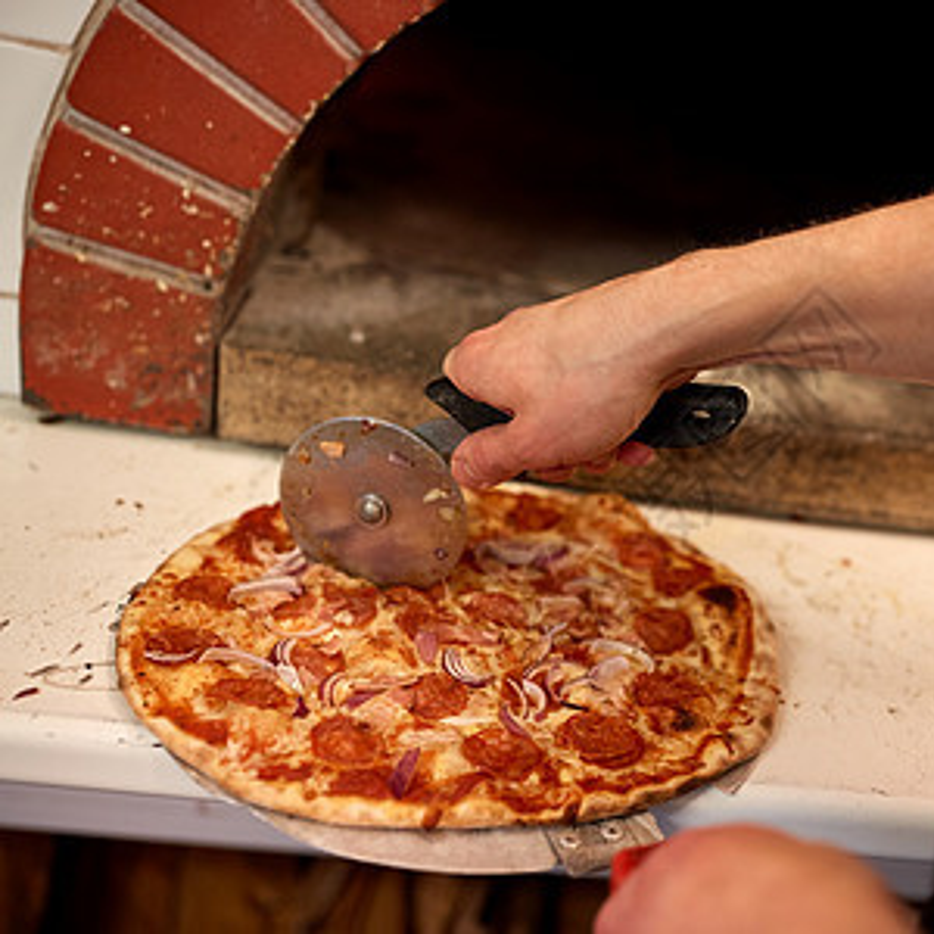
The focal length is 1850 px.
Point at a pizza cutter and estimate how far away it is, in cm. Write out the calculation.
Pixel: (412, 484)
Opposite edges: (287, 515), (742, 396)
Span in pixels = sqrt((742 - 287)**2 + (515 - 396)**2) = 470 px
Actual span ~ 23.0 cm
Distance = focal length * actual span / span in pixels = 1850 * 23.0 / 470 = 90.5 cm
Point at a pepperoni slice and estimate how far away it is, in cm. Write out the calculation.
Pixel: (602, 739)
Opposite edges: (561, 726), (642, 751)
Span in pixels = sqrt((642 - 561)**2 + (751 - 726)**2) = 85 px
Actual span ~ 4.0 cm
Distance = focal length * actual span / span in pixels = 1850 * 4.0 / 85 = 87.1 cm
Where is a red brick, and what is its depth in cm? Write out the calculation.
Pixel: (129, 207)
Opposite edges: (42, 166), (231, 253)
Span in pixels = sqrt((231 - 42)**2 + (253 - 166)**2) = 208 px
Actual span ~ 11.7 cm
Distance = focal length * actual span / span in pixels = 1850 * 11.7 / 208 = 104.1 cm
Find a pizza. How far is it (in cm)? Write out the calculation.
Pixel: (459, 670)
Opposite edges: (122, 670), (776, 670)
Span in pixels = 776 - 122 = 654 px
Actual span ~ 31.8 cm
Distance = focal length * actual span / span in pixels = 1850 * 31.8 / 654 = 90.0 cm
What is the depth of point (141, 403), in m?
1.095
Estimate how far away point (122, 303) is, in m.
1.064
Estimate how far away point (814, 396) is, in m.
1.162
